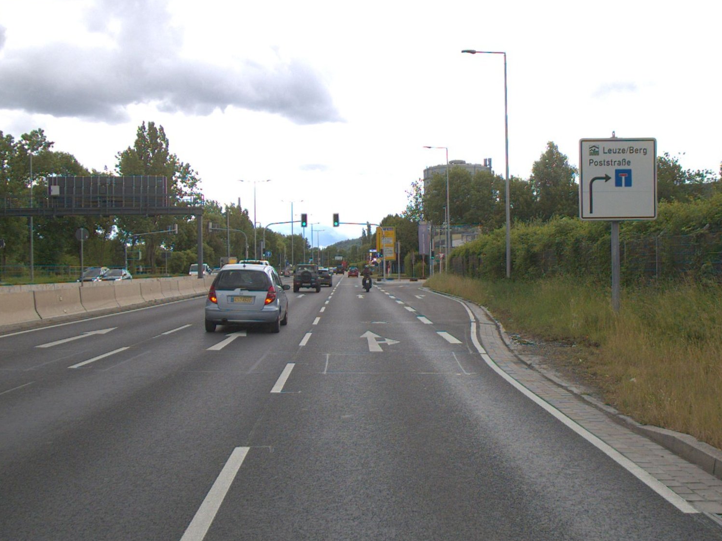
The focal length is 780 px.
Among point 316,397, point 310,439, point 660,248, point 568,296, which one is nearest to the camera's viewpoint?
point 310,439

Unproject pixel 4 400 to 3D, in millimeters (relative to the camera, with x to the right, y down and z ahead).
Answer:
(-4019, 1405, 8979)

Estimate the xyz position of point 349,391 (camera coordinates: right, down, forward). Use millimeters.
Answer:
(-147, 1476, 10061)

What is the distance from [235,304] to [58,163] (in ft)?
223

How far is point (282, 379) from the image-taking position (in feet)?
35.9

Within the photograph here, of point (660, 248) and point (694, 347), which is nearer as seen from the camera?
point (694, 347)

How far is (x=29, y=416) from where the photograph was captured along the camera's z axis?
8164 millimetres

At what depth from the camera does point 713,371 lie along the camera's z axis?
964 centimetres

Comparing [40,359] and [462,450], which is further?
[40,359]

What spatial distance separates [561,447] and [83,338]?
1255 cm

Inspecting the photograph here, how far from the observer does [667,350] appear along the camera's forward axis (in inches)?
465

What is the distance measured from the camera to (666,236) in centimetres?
1985

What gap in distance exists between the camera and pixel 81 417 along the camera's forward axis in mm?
8078

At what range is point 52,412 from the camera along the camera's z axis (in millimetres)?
8340

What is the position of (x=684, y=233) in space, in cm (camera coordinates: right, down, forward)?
(817, -89, 1951)

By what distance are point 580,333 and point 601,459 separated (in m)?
10.9

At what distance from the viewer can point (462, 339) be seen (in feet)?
56.0

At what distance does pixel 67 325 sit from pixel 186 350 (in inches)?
275

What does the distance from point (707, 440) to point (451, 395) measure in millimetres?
3535

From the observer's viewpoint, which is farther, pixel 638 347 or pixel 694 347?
pixel 638 347

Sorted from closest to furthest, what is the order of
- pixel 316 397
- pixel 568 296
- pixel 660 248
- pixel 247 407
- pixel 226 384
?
pixel 247 407
pixel 316 397
pixel 226 384
pixel 660 248
pixel 568 296

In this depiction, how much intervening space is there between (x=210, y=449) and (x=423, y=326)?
14.6 meters

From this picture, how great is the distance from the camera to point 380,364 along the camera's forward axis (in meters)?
12.8
